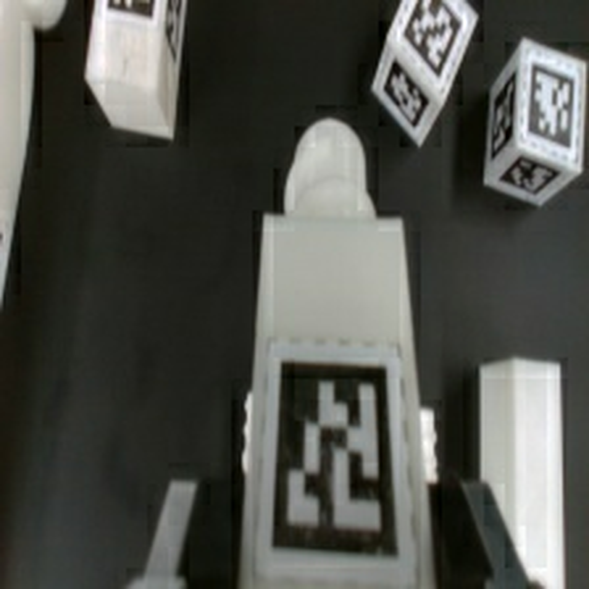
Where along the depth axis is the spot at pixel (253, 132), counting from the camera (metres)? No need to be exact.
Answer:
0.21 m
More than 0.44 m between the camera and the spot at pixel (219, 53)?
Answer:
no
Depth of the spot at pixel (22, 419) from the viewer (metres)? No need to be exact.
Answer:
0.19 m
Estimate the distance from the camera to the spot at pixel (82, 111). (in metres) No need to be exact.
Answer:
0.20 m
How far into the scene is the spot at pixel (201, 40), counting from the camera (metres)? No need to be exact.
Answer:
0.21 m
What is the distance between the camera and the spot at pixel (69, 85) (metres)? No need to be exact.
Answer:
0.20 m
